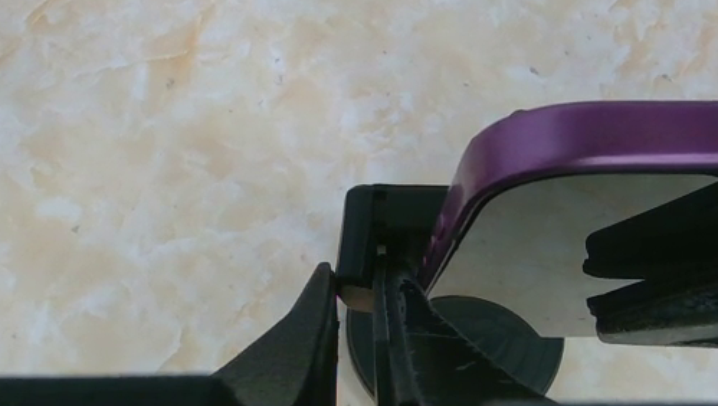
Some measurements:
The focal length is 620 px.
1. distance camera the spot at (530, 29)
Roughly 0.393 m from the viewpoint.
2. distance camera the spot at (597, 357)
Roughly 0.335 m from the viewpoint.
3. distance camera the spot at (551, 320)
Roughly 0.156 m from the viewpoint.
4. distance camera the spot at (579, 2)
Roughly 0.400 m from the viewpoint.
